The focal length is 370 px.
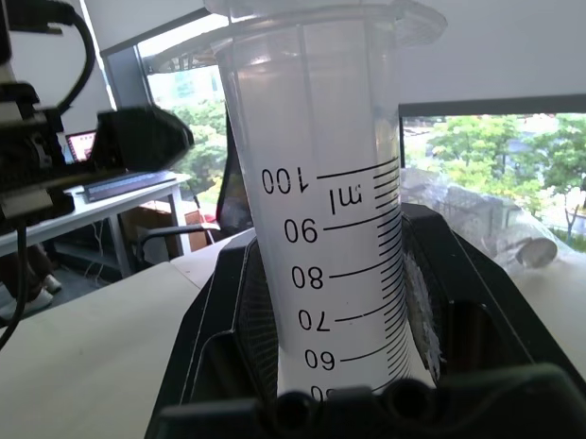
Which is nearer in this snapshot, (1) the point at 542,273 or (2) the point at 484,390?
(2) the point at 484,390

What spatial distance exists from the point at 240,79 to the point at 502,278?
60 mm

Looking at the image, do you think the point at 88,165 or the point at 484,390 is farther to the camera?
the point at 88,165

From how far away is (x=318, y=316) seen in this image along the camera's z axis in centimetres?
8.1

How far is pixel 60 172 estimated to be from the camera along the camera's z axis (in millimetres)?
177

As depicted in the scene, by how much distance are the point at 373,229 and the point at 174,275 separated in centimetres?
59.7

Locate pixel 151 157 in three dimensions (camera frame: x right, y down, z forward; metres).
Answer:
(-0.062, -0.027, 0.162)

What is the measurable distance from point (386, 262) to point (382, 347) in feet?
0.070

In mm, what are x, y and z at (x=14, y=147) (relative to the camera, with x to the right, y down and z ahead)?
(-119, -31, 158)

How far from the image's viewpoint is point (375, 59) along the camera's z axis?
0.230 ft

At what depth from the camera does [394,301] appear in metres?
0.085

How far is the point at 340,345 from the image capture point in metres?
0.084

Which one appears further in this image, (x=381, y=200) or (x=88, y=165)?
(x=88, y=165)

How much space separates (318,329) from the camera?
83 mm

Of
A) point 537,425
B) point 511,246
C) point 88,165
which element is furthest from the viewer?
point 511,246

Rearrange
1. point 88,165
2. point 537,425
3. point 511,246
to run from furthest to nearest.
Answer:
point 511,246 > point 88,165 > point 537,425

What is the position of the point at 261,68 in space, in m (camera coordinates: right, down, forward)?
(-0.006, -0.028, 0.068)

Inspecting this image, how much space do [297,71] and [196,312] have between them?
4.7 centimetres

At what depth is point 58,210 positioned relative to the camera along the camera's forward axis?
0.579 ft

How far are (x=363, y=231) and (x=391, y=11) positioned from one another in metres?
0.042

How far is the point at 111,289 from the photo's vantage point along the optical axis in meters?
0.594

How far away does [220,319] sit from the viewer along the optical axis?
0.065m

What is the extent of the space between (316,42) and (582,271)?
569 mm
